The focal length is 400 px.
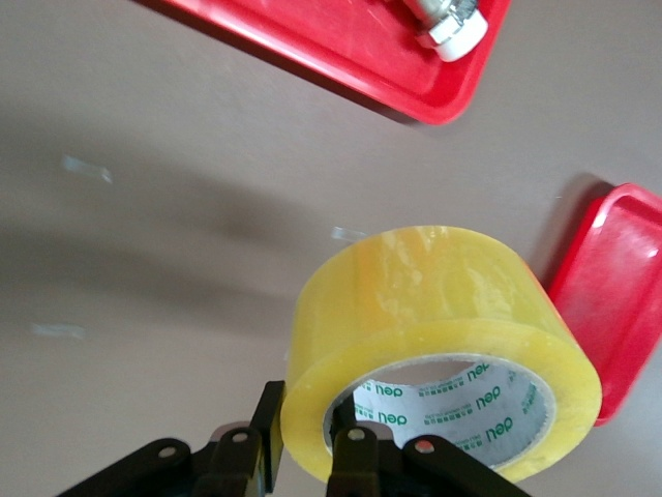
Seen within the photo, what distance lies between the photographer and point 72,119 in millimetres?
266

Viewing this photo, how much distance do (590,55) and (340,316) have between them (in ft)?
1.451

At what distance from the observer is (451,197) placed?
0.399 metres

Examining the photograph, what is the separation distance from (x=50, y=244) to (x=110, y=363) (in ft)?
0.359

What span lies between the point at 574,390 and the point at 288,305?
278mm

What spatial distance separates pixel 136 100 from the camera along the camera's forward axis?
27.5cm

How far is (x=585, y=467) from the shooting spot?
0.700 metres

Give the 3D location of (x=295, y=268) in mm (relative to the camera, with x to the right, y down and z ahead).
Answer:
(-35, 14, 363)

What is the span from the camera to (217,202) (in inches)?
12.54

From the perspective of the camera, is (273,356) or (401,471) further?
(273,356)

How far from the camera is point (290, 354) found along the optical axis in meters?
0.134

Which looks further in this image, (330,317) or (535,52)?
(535,52)

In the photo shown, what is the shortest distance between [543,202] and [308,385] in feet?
1.381

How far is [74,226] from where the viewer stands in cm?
28.8

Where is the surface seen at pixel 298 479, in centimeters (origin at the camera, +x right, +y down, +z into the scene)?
(-4.1, 25.8, 45.3)

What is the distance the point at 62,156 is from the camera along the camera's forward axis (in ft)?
0.888

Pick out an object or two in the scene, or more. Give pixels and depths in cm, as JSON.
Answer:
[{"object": "plain red tray", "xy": [621, 300], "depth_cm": 55.9}, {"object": "tape", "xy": [434, 311], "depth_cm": 10.5}]

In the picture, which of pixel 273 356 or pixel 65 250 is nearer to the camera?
pixel 65 250
